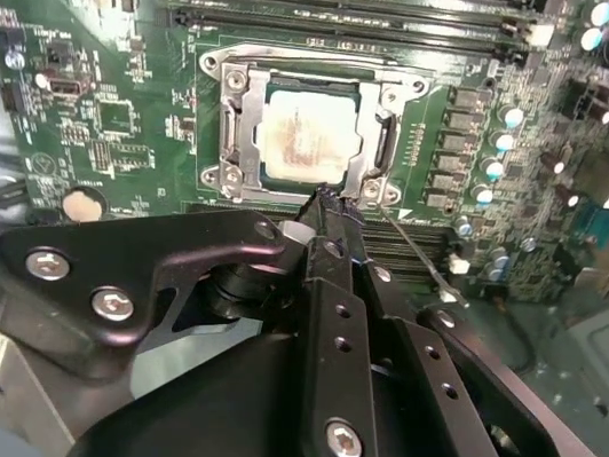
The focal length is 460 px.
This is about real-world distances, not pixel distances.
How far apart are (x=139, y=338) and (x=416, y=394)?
0.049m

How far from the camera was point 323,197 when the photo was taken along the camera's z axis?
0.510ft

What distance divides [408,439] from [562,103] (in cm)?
19.3

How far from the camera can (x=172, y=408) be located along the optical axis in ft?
0.203

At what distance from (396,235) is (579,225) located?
9.8cm

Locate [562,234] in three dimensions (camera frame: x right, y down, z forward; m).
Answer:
(0.141, 0.003, 0.249)

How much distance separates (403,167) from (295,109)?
0.204ft

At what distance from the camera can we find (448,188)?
0.758 ft

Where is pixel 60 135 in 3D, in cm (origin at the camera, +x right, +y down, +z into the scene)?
(-11.9, -4.5, 22.0)

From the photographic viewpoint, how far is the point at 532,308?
27.0cm

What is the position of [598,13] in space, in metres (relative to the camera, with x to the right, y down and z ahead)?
(0.118, -0.087, 0.186)

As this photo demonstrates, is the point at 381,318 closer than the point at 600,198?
Yes

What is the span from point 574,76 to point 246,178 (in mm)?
156

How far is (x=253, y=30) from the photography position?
194mm

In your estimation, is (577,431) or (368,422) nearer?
(368,422)

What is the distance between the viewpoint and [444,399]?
79 millimetres

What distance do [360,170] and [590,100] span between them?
0.104m

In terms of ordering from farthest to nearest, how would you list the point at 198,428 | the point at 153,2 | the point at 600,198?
1. the point at 600,198
2. the point at 153,2
3. the point at 198,428

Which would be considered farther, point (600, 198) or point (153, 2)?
point (600, 198)

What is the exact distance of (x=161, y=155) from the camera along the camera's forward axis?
0.225 meters

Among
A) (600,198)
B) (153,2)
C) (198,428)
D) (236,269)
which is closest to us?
(198,428)

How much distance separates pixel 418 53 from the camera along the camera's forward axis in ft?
0.654

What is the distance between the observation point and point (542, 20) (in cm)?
18.0
